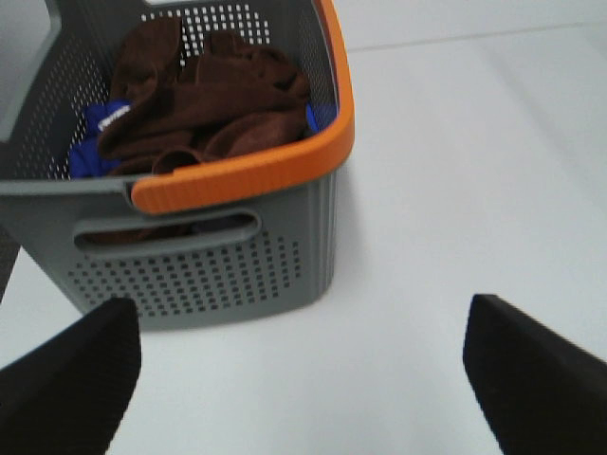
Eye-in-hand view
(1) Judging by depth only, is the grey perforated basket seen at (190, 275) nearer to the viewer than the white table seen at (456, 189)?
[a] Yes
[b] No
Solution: [a] Yes
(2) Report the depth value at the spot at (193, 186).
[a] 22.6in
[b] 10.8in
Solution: [b] 10.8in
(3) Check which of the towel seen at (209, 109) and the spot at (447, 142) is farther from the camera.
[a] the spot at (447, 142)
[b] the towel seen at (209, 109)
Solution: [a] the spot at (447, 142)
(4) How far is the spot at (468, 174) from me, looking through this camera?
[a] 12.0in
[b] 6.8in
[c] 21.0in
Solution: [c] 21.0in
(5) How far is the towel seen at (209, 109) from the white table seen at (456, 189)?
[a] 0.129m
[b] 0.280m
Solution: [b] 0.280m
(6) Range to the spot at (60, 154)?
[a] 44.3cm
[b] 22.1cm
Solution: [a] 44.3cm
